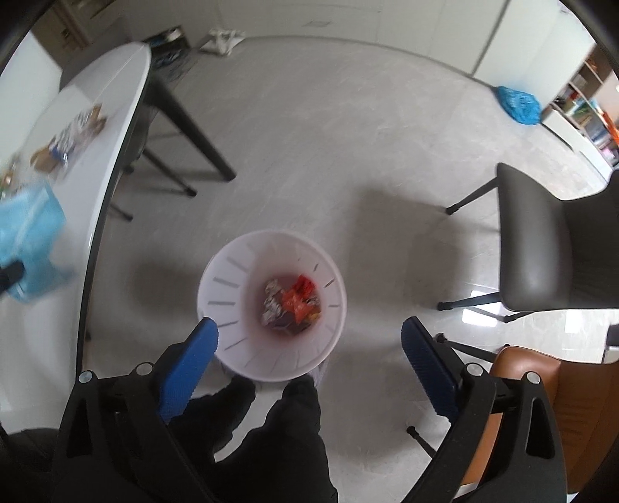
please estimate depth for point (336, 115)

106.1 cm

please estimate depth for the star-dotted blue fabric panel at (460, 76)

no star-dotted blue fabric panel in this image

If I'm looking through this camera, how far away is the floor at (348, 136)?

103.1 cm

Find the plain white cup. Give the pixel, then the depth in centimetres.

plain white cup not found

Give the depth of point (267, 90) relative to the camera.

112.8 cm

